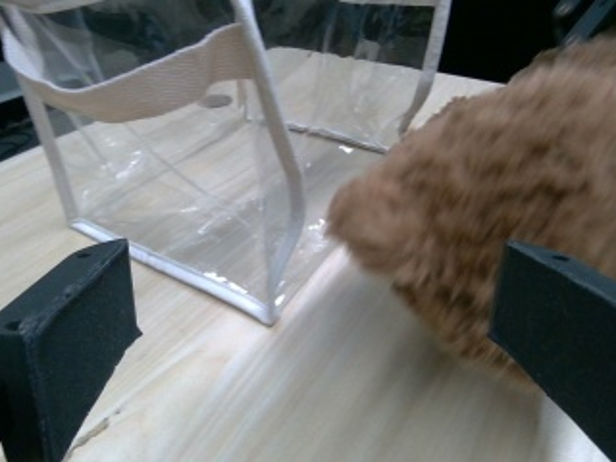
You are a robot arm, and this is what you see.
Operator: what is distance of the bear at column 541, row 174 to the camera
Report lengths in millimeters.
Robot: 170 millimetres.
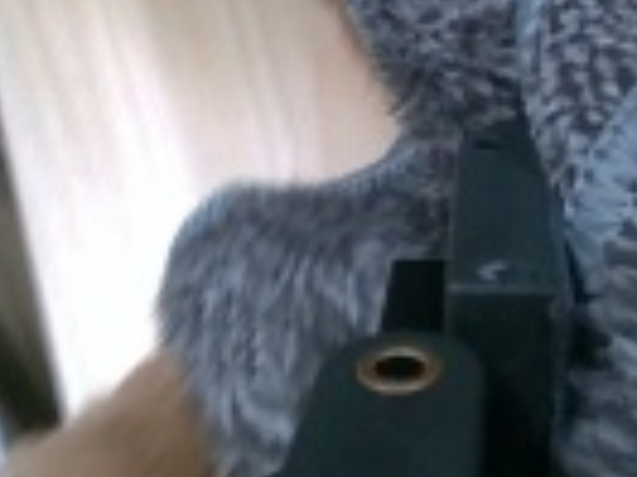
Operator: what is distance of pixel column 219, row 166 to the camera
Report lengths in millimeters.
Robot: 224 millimetres.
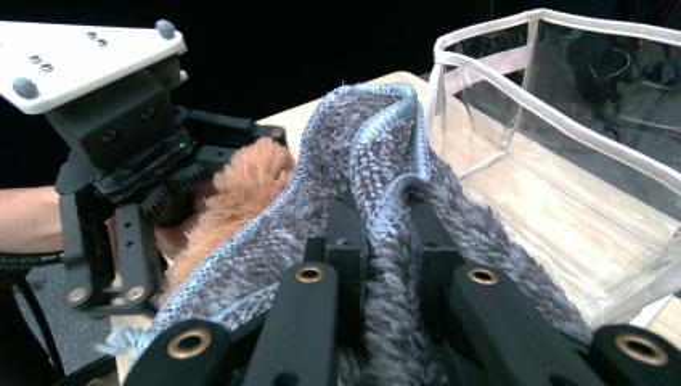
Operator: what is distance of the plush toy at column 243, row 193 to the camera
Report lengths in millimeters.
Robot: 171 millimetres.
